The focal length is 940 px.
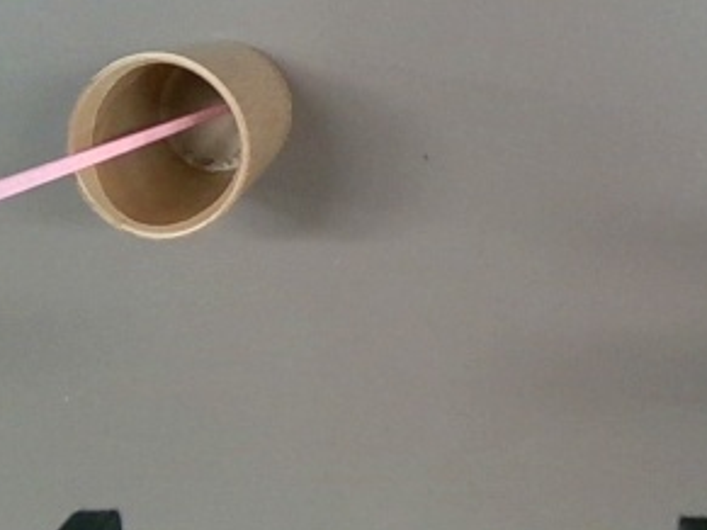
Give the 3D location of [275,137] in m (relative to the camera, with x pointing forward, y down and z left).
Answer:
(0.495, -0.067, 0.039)

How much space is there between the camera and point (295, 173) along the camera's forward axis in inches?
21.67

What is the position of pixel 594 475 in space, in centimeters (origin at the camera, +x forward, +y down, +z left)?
(59.1, 13.3, -15.3)

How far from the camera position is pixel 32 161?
0.561 metres

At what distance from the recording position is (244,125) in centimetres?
41.7

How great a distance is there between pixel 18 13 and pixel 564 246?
33.6 cm

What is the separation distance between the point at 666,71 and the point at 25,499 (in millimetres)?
471

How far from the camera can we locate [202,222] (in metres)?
0.428

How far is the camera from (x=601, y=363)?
0.569 meters

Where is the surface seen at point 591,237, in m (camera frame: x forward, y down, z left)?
(0.547, -0.017, -0.141)

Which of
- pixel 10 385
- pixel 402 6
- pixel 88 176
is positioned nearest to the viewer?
pixel 88 176

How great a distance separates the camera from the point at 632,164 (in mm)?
532

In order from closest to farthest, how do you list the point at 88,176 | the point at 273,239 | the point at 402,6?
the point at 88,176, the point at 402,6, the point at 273,239

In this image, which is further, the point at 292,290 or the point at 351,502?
the point at 351,502

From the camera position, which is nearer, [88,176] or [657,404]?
[88,176]

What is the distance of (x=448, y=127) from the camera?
0.535m

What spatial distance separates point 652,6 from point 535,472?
29.5cm

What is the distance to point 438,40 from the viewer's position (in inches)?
20.51

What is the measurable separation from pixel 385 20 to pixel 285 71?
0.208 ft

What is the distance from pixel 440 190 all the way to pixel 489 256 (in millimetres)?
49

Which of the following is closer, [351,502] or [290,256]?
[290,256]

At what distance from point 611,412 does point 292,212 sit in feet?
0.757

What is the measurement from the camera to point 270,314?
0.577 m
